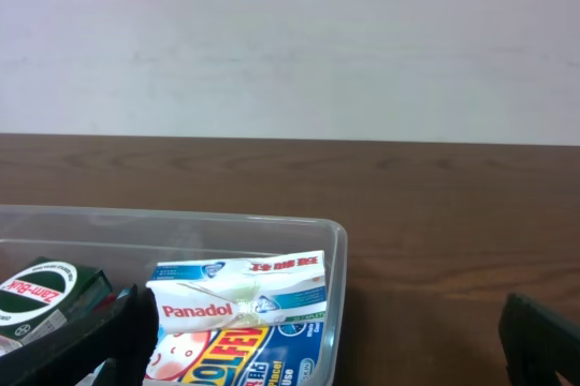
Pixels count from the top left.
[request] Left or right of the gripper: the green Zam-Buk box near column 55, row 291?
1) left
2) right
[reply] 1) left
[request] How much further along its pointing direction must the tool tip go to reach the level of the green Zam-Buk box near column 55, row 291?
1) 360 millimetres
2) 115 millimetres
3) 168 millimetres
4) 246 millimetres
[reply] 2) 115 millimetres
